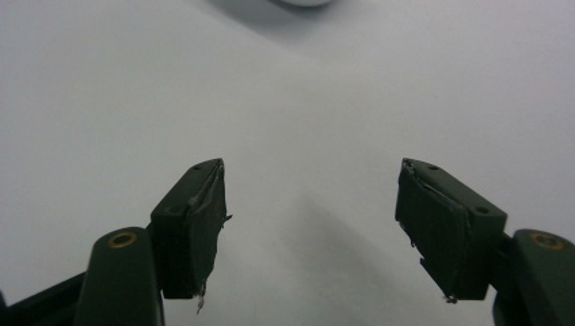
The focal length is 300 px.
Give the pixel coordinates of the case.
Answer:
(305,4)

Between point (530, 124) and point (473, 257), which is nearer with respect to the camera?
point (473, 257)

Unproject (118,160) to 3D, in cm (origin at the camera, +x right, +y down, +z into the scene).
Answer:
(-9.0, -0.2, 15.8)

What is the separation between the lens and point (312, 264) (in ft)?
0.44

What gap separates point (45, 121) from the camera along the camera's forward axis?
0.557 feet

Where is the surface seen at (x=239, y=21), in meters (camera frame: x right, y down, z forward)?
(-0.034, -0.103, 0.211)

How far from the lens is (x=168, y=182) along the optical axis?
152 mm

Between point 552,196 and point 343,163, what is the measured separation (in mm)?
110

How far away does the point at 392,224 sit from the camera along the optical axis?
14.3 centimetres

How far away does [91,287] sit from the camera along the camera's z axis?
54mm

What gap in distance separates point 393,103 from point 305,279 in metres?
0.12

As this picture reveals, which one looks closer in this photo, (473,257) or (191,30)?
(473,257)

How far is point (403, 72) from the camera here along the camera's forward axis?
191mm

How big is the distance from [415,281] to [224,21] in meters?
0.20

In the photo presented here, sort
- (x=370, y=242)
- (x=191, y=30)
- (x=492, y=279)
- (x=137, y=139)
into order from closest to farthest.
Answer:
1. (x=492, y=279)
2. (x=370, y=242)
3. (x=137, y=139)
4. (x=191, y=30)

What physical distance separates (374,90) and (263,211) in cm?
10.3

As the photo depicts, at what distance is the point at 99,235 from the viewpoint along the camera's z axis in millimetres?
139

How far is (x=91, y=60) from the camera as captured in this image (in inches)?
7.62
